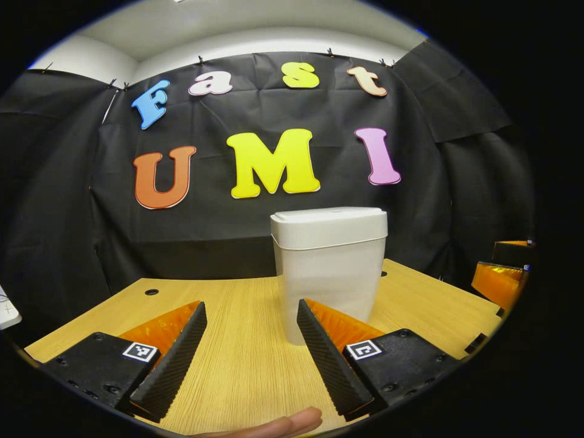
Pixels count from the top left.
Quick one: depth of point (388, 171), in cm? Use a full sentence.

Point (388, 171) sits 71.1 centimeters from the camera.

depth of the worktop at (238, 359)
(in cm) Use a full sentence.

Relative to the camera, the worktop at (238, 359) sits at a depth of 23.7 centimeters.

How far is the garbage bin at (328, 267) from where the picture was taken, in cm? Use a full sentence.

The camera is separated from the garbage bin at (328, 267) by 26.1 centimeters.

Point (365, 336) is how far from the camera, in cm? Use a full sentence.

The depth of point (365, 336) is 8.6 centimeters.

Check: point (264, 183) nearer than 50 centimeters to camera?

No.

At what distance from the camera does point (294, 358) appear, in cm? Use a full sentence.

Looking through the camera, point (294, 358) is about 24.6 centimeters away.

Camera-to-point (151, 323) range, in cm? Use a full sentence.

The distance from the camera to point (151, 323) comes out to 8.2 centimeters.

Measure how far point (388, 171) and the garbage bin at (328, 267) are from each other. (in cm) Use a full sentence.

The distance from point (388, 171) to the garbage bin at (328, 267) is 64.3 centimeters.

